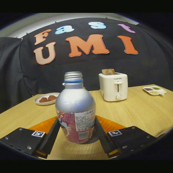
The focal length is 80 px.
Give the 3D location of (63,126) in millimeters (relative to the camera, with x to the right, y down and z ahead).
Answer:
(-33, 78, 103)

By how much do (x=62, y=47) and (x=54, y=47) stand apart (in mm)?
71

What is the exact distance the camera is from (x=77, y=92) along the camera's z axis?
0.107 m

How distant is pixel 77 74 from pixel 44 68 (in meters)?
0.631

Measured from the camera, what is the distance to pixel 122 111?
225mm

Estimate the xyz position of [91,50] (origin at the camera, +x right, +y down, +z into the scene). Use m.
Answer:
(0.044, -0.322, 0.495)

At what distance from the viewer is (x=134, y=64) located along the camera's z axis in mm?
480

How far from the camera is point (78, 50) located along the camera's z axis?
508 millimetres

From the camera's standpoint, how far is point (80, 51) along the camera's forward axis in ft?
1.671

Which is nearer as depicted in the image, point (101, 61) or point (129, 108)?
point (129, 108)

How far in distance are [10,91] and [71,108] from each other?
0.858 meters

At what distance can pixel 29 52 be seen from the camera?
58.1 cm

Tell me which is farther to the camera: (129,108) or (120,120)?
(129,108)

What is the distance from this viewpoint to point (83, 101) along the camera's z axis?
10.2 centimetres

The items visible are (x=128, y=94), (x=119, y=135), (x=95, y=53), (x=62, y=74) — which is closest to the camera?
(x=119, y=135)

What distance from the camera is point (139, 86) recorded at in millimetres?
472

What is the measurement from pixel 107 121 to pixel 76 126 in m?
0.050

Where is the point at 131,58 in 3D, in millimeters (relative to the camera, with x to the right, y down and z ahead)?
(337, -269, 469)

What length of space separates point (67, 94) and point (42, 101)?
1.136 ft

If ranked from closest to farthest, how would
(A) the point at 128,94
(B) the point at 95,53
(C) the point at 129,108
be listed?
(C) the point at 129,108, (A) the point at 128,94, (B) the point at 95,53

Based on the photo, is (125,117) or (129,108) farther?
(129,108)

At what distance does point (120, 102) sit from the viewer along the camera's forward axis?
0.287 meters

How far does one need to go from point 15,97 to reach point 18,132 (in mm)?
847
